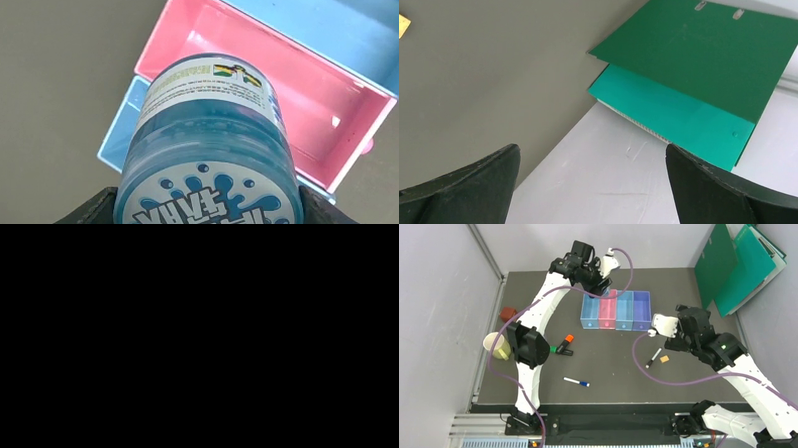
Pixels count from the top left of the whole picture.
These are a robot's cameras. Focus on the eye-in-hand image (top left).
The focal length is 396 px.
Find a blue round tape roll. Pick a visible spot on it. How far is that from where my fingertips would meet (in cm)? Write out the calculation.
Where the fingertips would meet: pixel (208, 197), depth ~ 14.9 cm
Blue round tape roll: pixel (208, 197), depth ~ 12.1 cm
Forward = object depth - fingertip depth = 12.1 - 14.9 = -2.8 cm
Right of the fingertips ~ 0.0 cm
Down from the fingertips ~ -0.4 cm
Total distance = sqrt(forward**2 + right**2 + down**2) = sqrt((-2.8)**2 + 0.0**2 + (-0.4)**2) = 2.8 cm
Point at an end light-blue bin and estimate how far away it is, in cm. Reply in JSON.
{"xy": [118, 134], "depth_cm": 31.1}
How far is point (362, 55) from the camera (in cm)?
31.5
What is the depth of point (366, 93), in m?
0.314
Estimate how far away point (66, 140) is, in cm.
39.5
